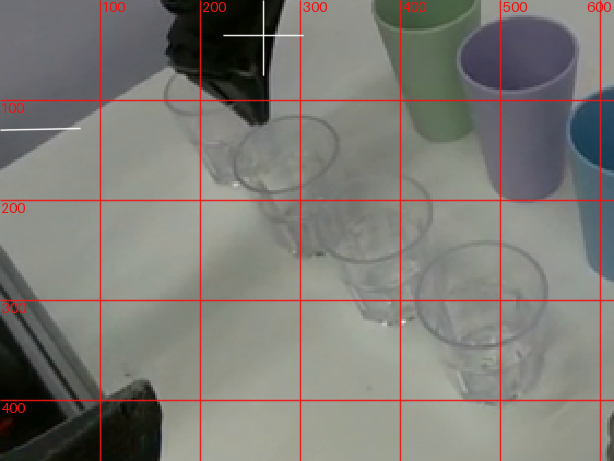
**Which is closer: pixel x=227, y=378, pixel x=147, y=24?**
That's pixel x=227, y=378.

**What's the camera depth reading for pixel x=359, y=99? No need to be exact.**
Approximately 79 cm.

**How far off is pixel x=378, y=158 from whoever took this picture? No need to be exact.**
Estimated at 73 cm.

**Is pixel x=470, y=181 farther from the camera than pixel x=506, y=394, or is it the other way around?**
The more distant is pixel x=470, y=181.

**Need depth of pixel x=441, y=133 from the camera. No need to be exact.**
Roughly 72 cm.

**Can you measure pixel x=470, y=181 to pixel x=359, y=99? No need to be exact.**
Best guess: 16 cm.

